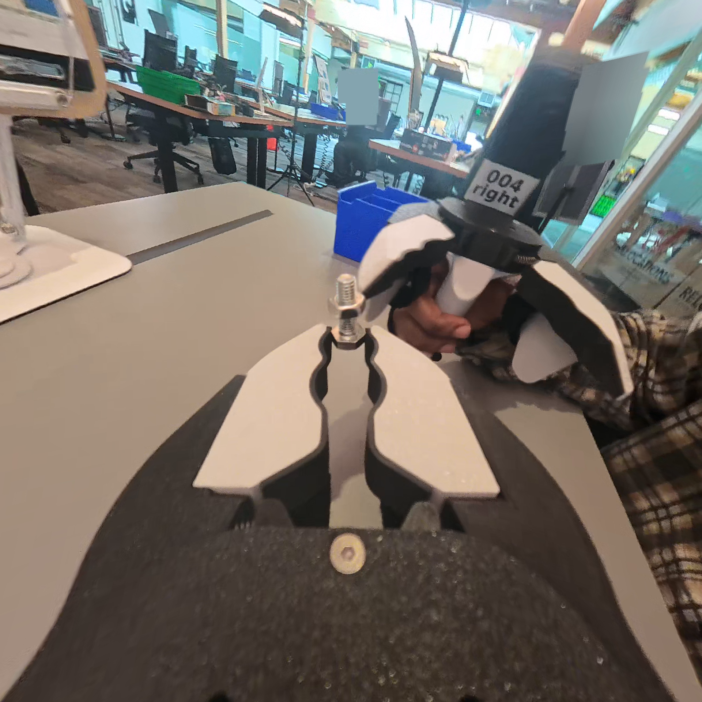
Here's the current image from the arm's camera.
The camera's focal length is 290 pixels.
* **lens-to-spot at pixel x=2, y=486 distance (centimeters):** 17.0
* **lens-to-grey desk at x=152, y=342 distance (centimeters):** 28.1
* **lens-to-upright bolt at x=345, y=300 distance (centimeters):** 11.3
* **lens-to-blue bin at x=361, y=227 distance (centimeters):** 49.6
* **lens-to-spot at pixel x=425, y=497 distance (centimeters):** 6.4
* **lens-to-spot at pixel x=26, y=446 distance (centimeters):** 18.8
